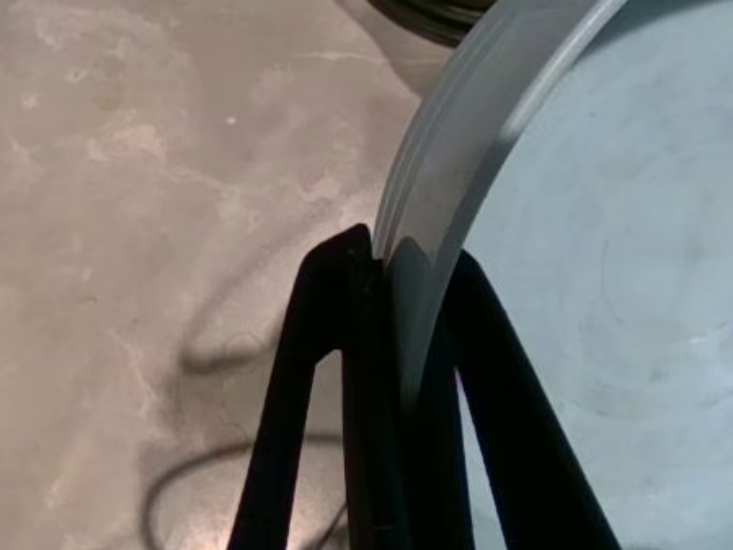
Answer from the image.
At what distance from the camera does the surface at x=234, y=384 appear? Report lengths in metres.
About 0.644 metres.
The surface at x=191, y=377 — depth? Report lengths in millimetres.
I'd say 645 millimetres.
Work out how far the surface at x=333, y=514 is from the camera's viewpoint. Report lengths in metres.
Estimated at 0.615 metres.
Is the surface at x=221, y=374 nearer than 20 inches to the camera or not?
No.
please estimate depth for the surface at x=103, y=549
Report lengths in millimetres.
It's about 637 millimetres away.
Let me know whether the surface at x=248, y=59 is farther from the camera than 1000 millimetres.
No.
